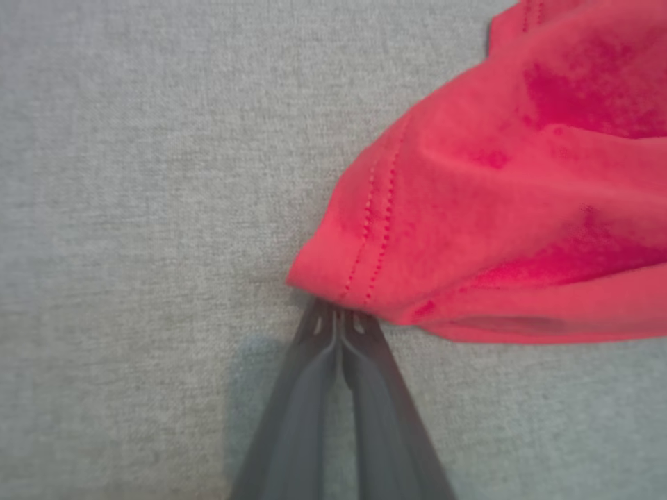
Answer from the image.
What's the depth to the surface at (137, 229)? 9.3 centimeters.
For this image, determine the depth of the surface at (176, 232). 9.4 centimeters.
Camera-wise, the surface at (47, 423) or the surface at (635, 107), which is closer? The surface at (47, 423).
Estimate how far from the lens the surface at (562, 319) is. 8.8 centimeters.
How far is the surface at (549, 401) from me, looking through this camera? 9.8 centimeters.
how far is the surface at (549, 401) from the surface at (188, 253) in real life 11.5 centimeters.
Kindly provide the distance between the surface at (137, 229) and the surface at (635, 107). 15.5 centimeters.
